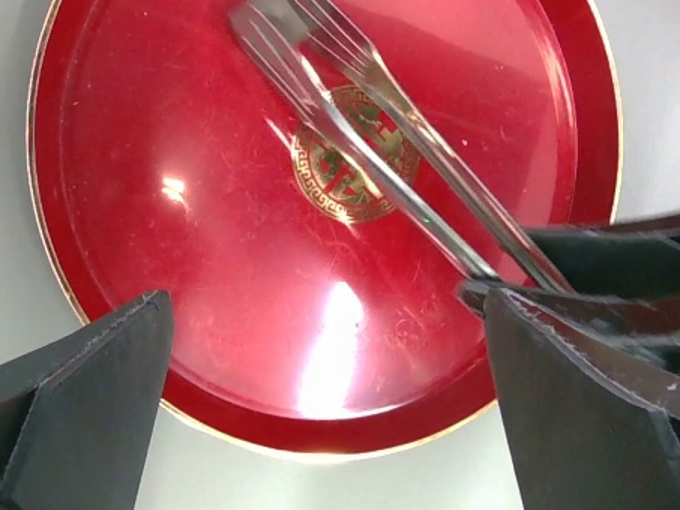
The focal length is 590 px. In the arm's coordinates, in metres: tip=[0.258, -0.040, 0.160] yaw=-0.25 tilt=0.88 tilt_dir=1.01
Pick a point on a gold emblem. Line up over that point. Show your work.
Gold emblem: at (336, 189)
Where the gripper would land: (226, 256)
Gap right in the image ≈ 0.057 m
Gap up in the image ≈ 0.033 m
Image right, in the arm's axes = (cos(yaw), sin(yaw)) = (cos(-0.25), sin(-0.25)) = (0.969, -0.247)
Image up, in the arm's axes = (-sin(yaw), cos(yaw)) = (0.247, 0.969)
Move = gap right · image right + gap up · image up = 0.057 · (0.969, -0.247) + 0.033 · (0.247, 0.969) = (0.063, 0.018) m
New position = tip + move = (0.258, -0.040) + (0.063, 0.018) = (0.321, -0.022) m
Length of the move = √(0.063² + 0.018²) = 0.066 m
Lined up to begin with (within 0.02 m)? 0.066 ≥ 0.02, so no
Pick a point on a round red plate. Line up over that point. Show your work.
Round red plate: at (326, 339)
Where the gripper would land: (226, 256)
Gap right in the image ≈ 0.052 m
Gap up in the image ≈ -0.045 m
Image right, in the arm's axes = (cos(yaw), sin(yaw)) = (cos(-0.25), sin(-0.25)) = (0.969, -0.247)
Image up, in the arm's axes = (-sin(yaw), cos(yaw)) = (0.247, 0.969)
Move = gap right · image right + gap up · image up = 0.052 · (0.969, -0.247) + (-0.045) · (0.247, 0.969) = (0.039, -0.056) m
New position = tip + move = (0.258, -0.040) + (0.039, -0.056) = (0.297, -0.096) m
Length of the move = √(0.039² + (-0.056)²) = 0.068 m
Lined up to begin with (within 0.02 m)? 0.068 ≥ 0.02, so no
